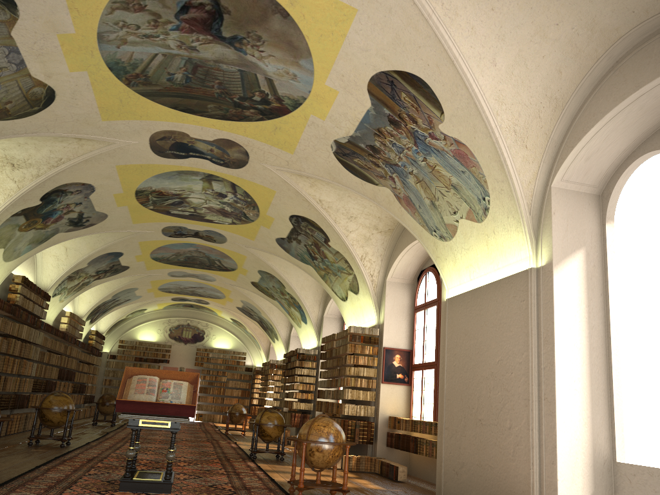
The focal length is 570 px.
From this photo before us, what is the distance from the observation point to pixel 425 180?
36.4 feet

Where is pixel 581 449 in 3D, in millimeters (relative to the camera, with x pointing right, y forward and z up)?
(3594, 8182, -2729)

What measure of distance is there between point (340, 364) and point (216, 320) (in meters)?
25.3

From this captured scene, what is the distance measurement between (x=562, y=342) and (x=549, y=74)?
155 inches

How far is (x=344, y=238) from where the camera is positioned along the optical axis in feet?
52.5

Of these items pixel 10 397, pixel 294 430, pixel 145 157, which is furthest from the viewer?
pixel 294 430

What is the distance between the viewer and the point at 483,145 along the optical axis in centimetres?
919

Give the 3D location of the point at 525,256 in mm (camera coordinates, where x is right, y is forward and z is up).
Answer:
(3208, 9372, 34)

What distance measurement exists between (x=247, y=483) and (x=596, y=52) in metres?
9.48

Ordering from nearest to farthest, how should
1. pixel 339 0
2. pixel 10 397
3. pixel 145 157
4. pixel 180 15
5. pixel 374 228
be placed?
pixel 339 0 → pixel 180 15 → pixel 145 157 → pixel 374 228 → pixel 10 397

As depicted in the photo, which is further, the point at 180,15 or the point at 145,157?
the point at 145,157

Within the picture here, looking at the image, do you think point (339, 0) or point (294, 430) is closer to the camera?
point (339, 0)

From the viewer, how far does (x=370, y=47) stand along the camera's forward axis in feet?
29.4

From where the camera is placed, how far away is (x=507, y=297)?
32.0 feet

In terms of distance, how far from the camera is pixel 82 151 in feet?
45.1

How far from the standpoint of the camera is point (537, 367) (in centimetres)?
876

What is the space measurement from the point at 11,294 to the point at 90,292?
11.3 metres

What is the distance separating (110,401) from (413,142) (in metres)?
20.7

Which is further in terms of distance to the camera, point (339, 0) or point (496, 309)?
point (496, 309)

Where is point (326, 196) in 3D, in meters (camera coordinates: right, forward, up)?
(-0.09, 15.04, 1.65)

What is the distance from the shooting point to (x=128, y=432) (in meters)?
22.1

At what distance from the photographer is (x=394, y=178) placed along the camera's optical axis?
11.9 meters

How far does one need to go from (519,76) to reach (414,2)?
6.26 feet
